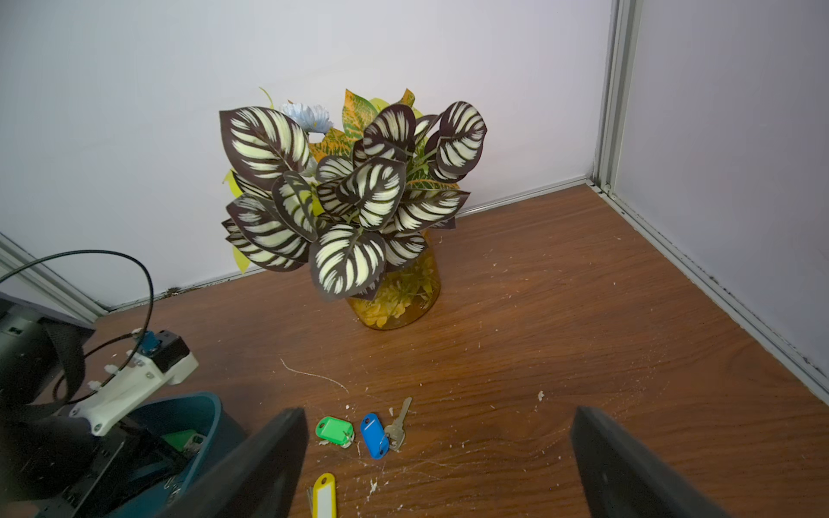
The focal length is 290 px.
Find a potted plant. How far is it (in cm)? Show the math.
Pixel: (341, 202)
Opposite edges: (319, 290), (358, 96)
Size in the image = √((358 - 319)² + (290 - 96)²) = 198 px
Real size ≈ 14.6 cm
Distance = focal length × real size / size in the image = 290 × 14.6 / 198 = 21.4 cm
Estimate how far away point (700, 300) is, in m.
0.34
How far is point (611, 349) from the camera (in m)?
0.33
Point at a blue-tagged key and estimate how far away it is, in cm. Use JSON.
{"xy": [372, 432], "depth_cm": 32.0}
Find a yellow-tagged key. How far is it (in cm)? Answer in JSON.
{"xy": [324, 486], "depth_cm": 29.5}
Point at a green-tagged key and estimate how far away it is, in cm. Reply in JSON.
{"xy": [335, 430], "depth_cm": 33.3}
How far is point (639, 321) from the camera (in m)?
0.34
